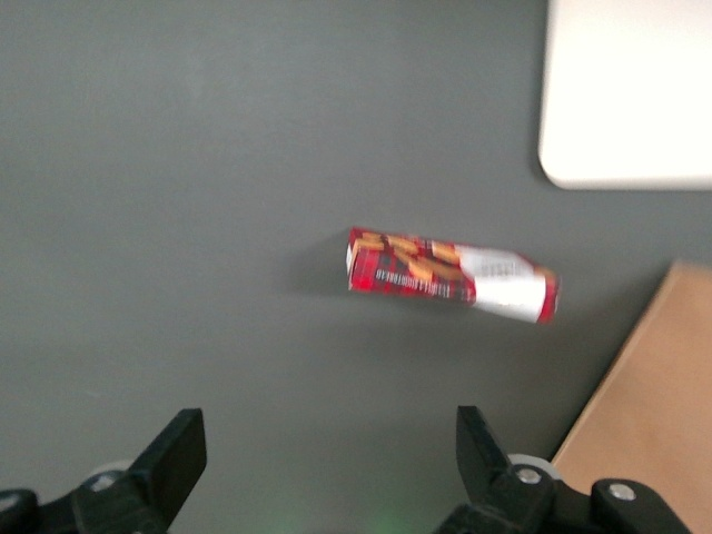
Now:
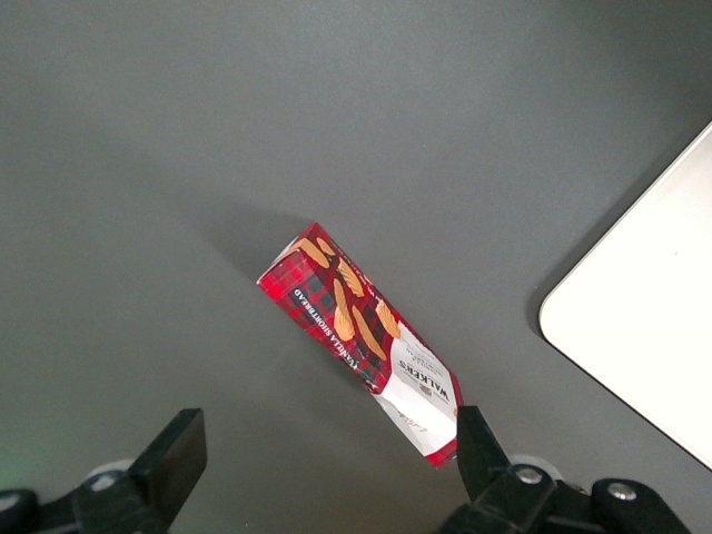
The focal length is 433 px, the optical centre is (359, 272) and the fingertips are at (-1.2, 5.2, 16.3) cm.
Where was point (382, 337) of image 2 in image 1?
[450, 262]
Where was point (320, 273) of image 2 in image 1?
[383, 251]
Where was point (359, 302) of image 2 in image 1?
[419, 252]
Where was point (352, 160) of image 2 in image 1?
[345, 170]
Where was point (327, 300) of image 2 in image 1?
[400, 264]
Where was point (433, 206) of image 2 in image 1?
[418, 156]
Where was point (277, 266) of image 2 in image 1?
[354, 268]
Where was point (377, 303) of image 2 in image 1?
[431, 245]
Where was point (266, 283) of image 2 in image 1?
[355, 283]
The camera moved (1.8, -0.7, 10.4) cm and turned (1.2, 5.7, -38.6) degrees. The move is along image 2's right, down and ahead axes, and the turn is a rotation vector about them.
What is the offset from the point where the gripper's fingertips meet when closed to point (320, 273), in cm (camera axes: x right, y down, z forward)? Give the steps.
In image 1: (383, 251)
Lens distortion: small
Without the rotation = (383, 251) rotated by (-1.2, -5.7, 38.6) degrees = (348, 265)
Disparity in x = 348 - 320 = 28 px
Pixels from centre = 348 - 359 = -11 px
Depth = (focal length * move right - pixels from centre * move ahead) / disparity = (433 * 1.8 - (-11) * 10.4) / 28 = (779.4 - (-114.4)) / 28 = 893.8 / 28 = 31.9 cm
Right of the camera = (x - centre x) * depth / focal length = (320 - 359) * 31.9 / 433 = -2.9 cm
Down from the camera = (y - centre y) * depth / focal length = (273 - 272) * 31.9 / 433 = 0.1 cm
Offset = (right, down, depth) - fingertips = (-2.9, 0.1, 31.9) - (-1.2, 5.2, 16.3) = (-1.7, -5.1, 15.6) cm
Would closing now pinch that exact spot? no
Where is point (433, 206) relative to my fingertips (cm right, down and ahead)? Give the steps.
In image 1: (418, 156)
Lens distortion: small
Without the rotation = (418, 156) rotated by (-1.2, -5.7, 38.6) degrees = (433, 214)
Disparity in y = 214 - 206 = 8 px, too small to triangulate
Depth by eye ~ 39.4 cm
Right of the camera = (x - centre x) * depth / focal length = (433 - 359) * 39.4 / 433 = 6.7 cm
Down from the camera = (y - centre y) * depth / focal length = (206 - 272) * 39.4 / 433 = -6.0 cm
Offset = (right, down, depth) - fingertips = (6.7, -6.0, 39.4) - (-1.2, 5.2, 16.3) = (7.9, -11.2, 23.1) cm
Would closing now pinch that exact spot? no
